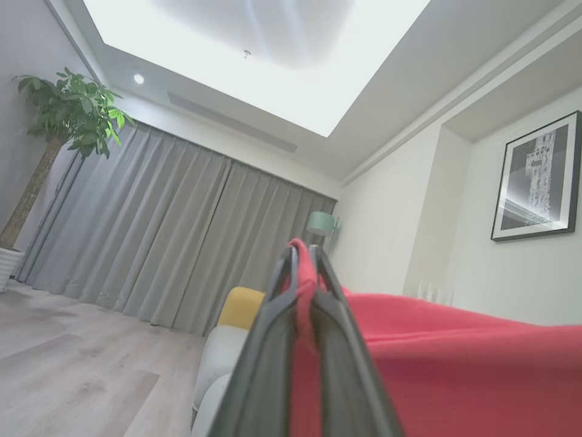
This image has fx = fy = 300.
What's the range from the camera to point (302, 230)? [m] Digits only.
3.71
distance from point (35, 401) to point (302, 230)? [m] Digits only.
2.87
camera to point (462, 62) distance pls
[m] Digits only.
1.78
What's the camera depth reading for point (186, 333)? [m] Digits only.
3.11
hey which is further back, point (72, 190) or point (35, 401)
point (72, 190)
